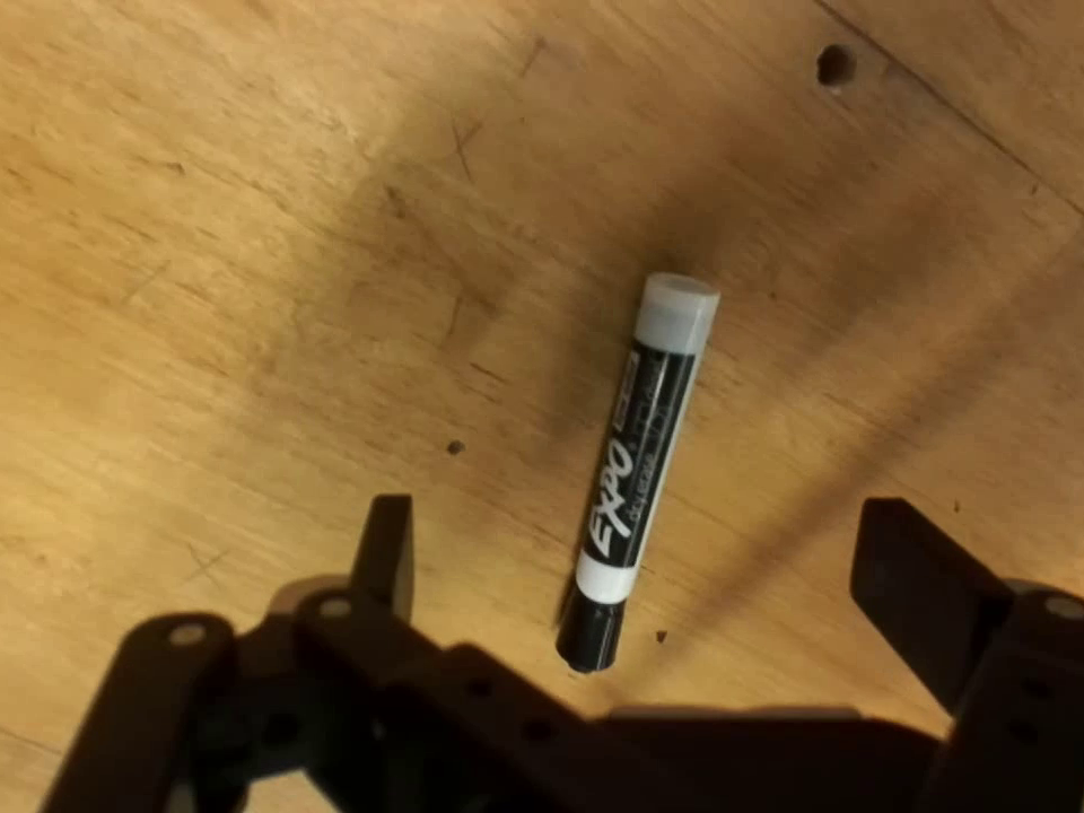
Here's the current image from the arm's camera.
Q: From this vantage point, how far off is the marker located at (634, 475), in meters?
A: 0.210 meters
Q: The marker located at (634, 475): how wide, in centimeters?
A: 1.8 centimeters
